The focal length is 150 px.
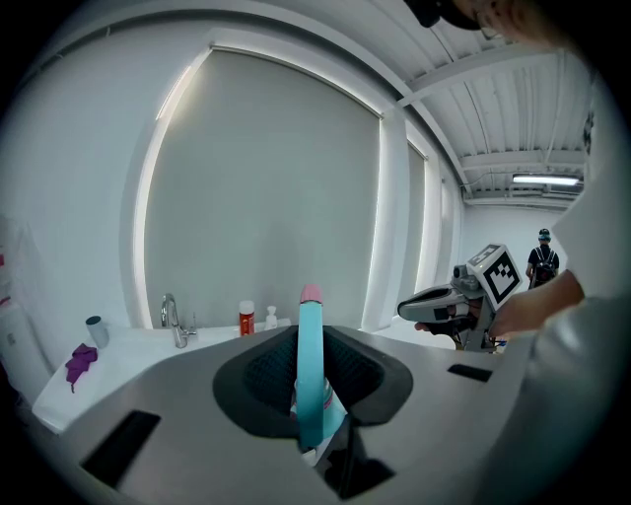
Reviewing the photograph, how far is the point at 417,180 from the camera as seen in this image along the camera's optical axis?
5.017 ft

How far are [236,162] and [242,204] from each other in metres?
0.231

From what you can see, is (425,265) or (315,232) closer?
(315,232)

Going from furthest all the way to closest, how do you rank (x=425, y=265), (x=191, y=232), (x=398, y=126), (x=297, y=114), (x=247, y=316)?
(x=425, y=265) → (x=398, y=126) → (x=297, y=114) → (x=191, y=232) → (x=247, y=316)

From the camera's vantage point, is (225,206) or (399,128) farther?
(399,128)

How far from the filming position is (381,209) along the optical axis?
118.7cm

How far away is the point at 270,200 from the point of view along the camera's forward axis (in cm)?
77.0

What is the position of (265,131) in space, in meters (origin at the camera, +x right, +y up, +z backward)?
(-0.276, 0.692, -0.689)

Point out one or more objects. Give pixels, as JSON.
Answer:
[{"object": "bottle", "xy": [313, 380]}]

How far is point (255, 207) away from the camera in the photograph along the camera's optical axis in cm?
73.8

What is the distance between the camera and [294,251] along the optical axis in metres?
0.878

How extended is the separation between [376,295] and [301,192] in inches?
39.91

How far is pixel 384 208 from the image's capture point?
3.821 feet

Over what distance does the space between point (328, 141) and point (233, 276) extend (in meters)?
1.054

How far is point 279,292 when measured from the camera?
0.863 m

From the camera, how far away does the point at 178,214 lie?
0.557 m

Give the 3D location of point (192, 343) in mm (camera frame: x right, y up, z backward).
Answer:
(-518, -389, -472)

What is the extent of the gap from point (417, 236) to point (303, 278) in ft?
5.138
